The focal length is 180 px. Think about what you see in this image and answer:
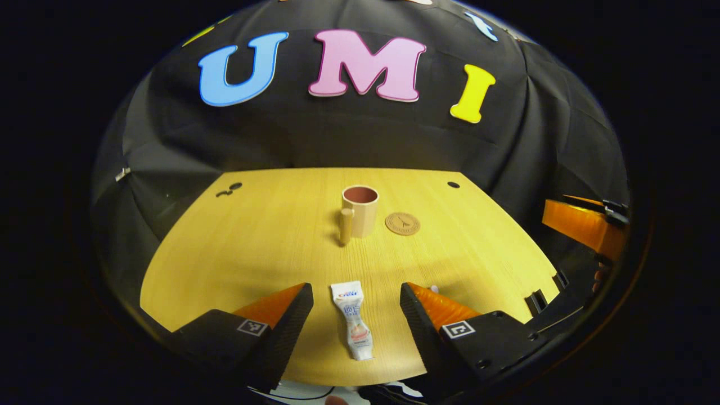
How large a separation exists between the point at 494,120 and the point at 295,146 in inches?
33.35

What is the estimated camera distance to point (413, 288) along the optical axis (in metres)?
0.132

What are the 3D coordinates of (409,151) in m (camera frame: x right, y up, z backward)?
(0.199, 0.248, -0.654)

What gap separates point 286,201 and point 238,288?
0.325m

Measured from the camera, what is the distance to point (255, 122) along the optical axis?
1.536ft

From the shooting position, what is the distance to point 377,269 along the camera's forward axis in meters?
0.339

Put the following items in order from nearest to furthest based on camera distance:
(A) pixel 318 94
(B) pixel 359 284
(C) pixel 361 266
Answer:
(B) pixel 359 284, (C) pixel 361 266, (A) pixel 318 94

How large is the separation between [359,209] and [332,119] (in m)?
0.375

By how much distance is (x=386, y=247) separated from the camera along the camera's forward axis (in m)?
0.396

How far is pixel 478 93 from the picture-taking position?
17.44 inches

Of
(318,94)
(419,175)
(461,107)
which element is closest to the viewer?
(318,94)

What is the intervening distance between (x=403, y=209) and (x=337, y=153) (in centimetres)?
32.5

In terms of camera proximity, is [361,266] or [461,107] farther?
[461,107]

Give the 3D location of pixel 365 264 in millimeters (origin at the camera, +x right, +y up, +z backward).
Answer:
(13, -132, -349)

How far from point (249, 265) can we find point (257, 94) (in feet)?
1.821

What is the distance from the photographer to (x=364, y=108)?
0.500 meters

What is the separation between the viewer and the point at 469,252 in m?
0.383

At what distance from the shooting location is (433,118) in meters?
0.547

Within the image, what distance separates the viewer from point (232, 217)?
42.6 centimetres

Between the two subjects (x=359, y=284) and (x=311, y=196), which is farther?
(x=311, y=196)

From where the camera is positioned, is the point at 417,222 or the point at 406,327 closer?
the point at 406,327

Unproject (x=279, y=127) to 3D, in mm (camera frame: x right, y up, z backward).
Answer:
(-266, 301, -506)

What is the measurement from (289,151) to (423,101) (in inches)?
20.23
